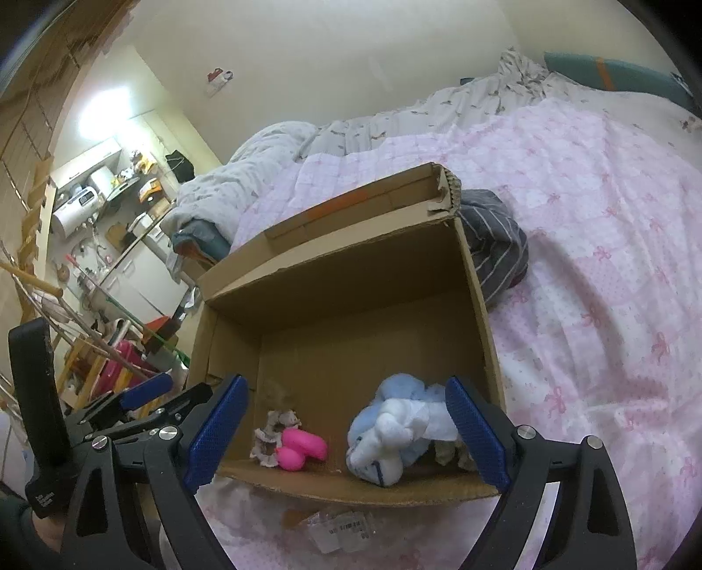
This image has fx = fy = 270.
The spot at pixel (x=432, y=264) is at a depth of 22 cm.
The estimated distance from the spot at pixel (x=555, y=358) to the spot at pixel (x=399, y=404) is 16 cm.
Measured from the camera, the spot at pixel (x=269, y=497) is 22 cm away.
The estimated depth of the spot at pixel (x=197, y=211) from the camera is 52 cm.
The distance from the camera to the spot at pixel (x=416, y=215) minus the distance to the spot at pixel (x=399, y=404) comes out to 8 cm.
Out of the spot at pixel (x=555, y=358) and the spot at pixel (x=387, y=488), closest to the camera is the spot at pixel (x=387, y=488).
